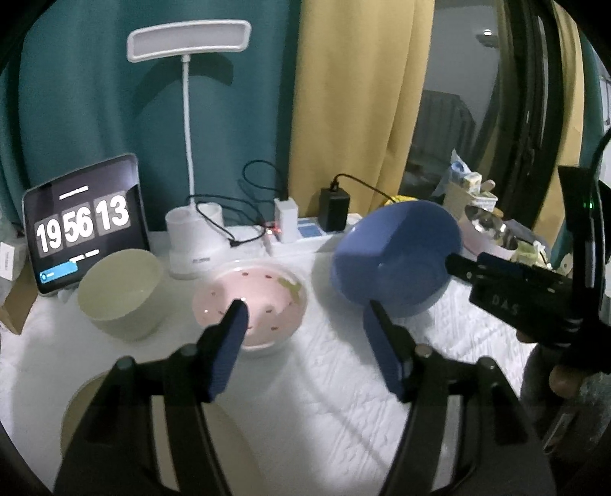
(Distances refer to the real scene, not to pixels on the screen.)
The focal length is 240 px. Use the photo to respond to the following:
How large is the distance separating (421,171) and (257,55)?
678 millimetres

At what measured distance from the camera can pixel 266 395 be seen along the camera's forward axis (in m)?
0.191

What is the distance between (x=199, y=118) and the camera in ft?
0.921

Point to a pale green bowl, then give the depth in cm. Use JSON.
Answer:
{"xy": [120, 294], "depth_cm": 24.9}

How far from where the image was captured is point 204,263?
330 mm

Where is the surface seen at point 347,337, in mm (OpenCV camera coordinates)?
(51, 107, 256)

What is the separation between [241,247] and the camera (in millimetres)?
383

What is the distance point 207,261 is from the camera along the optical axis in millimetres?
333

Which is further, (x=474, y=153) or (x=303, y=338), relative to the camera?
(x=474, y=153)

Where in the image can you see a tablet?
(86, 225)

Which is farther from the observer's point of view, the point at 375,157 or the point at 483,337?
the point at 375,157

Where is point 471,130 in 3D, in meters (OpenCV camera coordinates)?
(0.800, -0.555, 0.805)

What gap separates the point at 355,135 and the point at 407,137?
106 mm

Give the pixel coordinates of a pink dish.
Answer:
[250,301]

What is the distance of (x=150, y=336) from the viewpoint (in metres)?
0.222

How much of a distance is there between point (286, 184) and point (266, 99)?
0.531 ft

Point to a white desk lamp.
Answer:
(189, 42)

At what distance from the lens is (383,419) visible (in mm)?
171

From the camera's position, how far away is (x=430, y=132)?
682 mm

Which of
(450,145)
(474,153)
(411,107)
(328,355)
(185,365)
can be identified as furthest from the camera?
(474,153)

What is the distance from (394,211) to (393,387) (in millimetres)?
281
